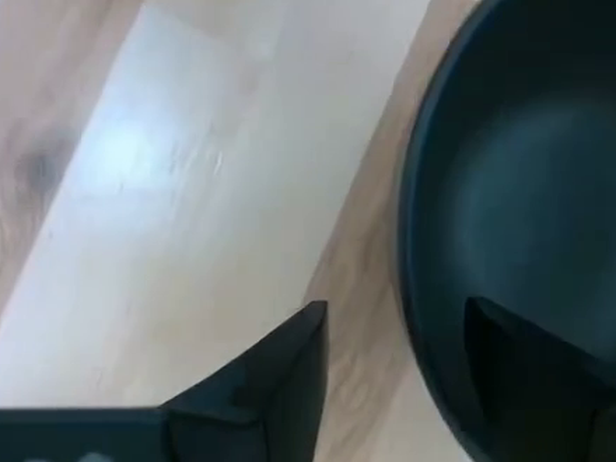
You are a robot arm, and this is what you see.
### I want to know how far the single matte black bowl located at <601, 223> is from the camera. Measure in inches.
5.6in.

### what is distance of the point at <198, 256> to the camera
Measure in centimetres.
15.8cm.

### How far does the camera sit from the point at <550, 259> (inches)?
5.6in.

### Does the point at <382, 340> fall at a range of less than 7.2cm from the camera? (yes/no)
No.

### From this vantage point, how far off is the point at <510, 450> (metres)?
0.079m.

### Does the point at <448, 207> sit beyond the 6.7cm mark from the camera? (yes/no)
Yes.

